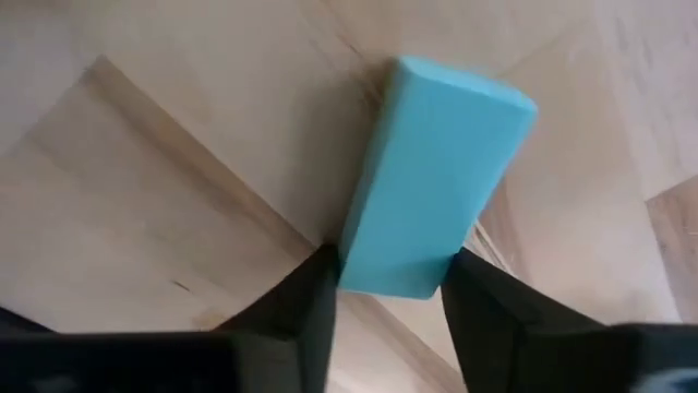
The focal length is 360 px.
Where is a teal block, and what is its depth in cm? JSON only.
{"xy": [456, 118], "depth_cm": 7.1}
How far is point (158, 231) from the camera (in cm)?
8.9
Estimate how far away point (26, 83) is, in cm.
6.7
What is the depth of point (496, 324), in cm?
7.0
